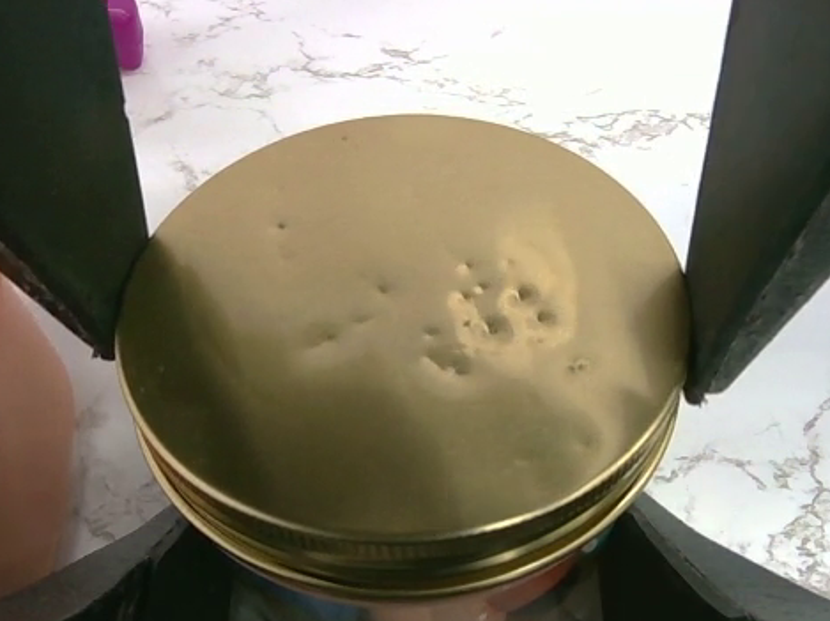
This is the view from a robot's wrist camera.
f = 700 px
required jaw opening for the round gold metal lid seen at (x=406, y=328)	8 centimetres.
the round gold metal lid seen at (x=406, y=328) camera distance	9 centimetres.
